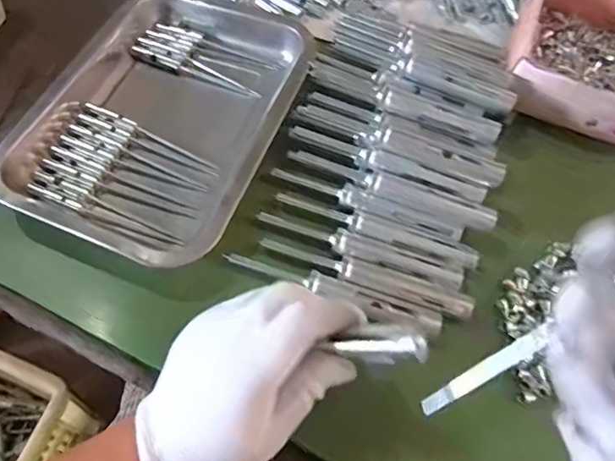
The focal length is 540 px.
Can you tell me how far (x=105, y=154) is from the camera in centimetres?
41.6

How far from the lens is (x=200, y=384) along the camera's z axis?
0.292 m

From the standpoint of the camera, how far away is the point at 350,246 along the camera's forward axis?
38.8 cm

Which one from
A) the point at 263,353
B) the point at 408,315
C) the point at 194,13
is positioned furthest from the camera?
the point at 194,13

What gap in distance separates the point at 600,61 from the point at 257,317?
15.46 inches

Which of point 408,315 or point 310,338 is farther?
point 408,315

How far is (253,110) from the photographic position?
17.48 inches

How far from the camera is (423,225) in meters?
0.402

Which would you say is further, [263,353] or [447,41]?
[447,41]

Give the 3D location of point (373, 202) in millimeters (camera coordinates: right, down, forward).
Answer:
(47, -22, 401)

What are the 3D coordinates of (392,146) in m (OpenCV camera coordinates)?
(0.061, -0.063, 0.398)

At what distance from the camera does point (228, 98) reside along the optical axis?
0.451m

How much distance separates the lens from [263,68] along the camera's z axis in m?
0.468

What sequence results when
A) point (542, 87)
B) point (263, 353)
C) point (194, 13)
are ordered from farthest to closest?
point (194, 13), point (542, 87), point (263, 353)

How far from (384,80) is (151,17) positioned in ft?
0.752

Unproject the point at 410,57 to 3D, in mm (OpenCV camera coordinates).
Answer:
(82, -141, 431)

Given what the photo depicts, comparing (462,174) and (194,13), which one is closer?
(462,174)

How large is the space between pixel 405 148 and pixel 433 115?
4.0cm

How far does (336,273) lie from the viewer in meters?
0.378

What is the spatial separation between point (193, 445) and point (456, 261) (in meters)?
0.215

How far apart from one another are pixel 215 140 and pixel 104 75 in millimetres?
123

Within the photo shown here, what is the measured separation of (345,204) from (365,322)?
0.124 meters

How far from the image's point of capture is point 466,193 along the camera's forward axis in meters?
0.398
